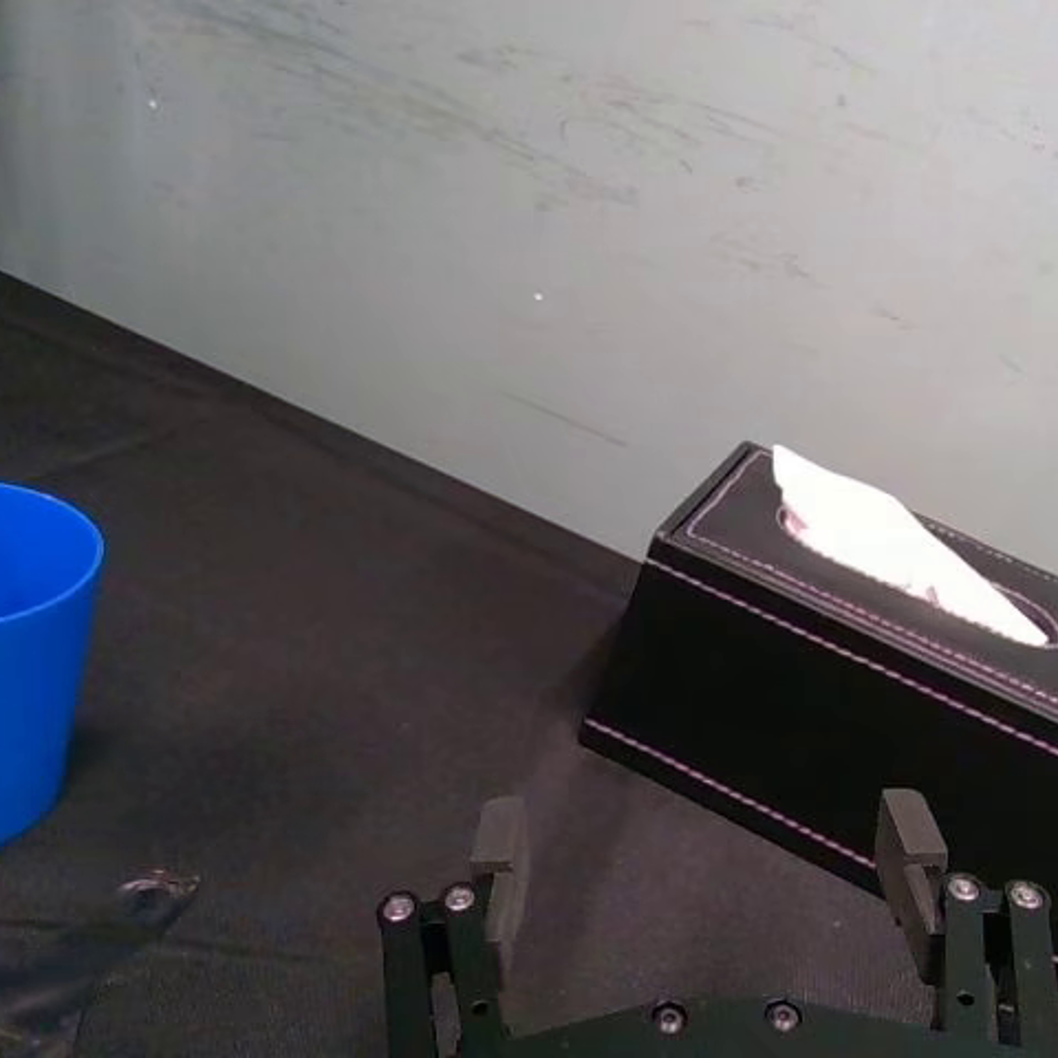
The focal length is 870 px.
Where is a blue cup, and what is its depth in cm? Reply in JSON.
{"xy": [1, 664], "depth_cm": 19.1}
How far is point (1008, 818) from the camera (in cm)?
27.8
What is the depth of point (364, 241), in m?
0.742
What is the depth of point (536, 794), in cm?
30.3
